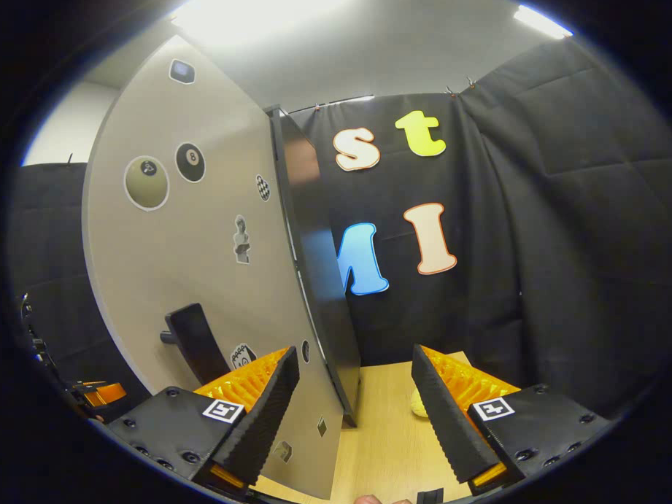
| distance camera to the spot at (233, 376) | 3.8 in |
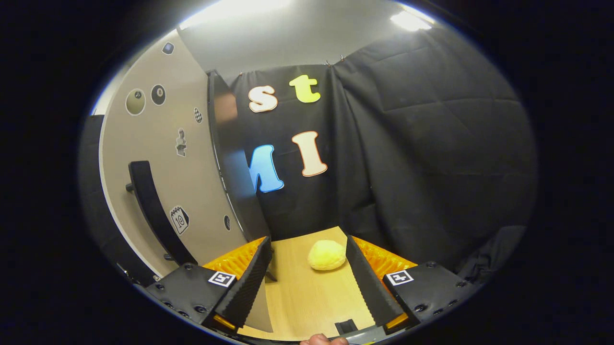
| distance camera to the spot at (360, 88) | 28.1 in |
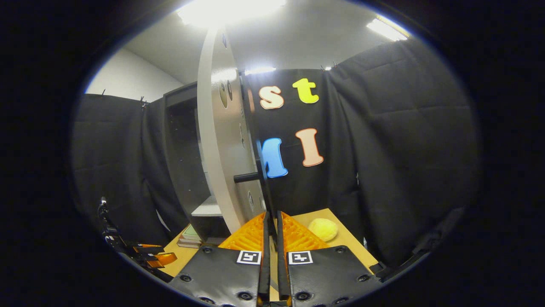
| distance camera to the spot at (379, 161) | 23.2 in |
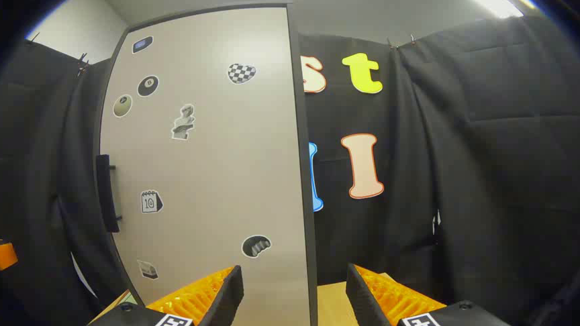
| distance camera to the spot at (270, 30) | 12.6 in |
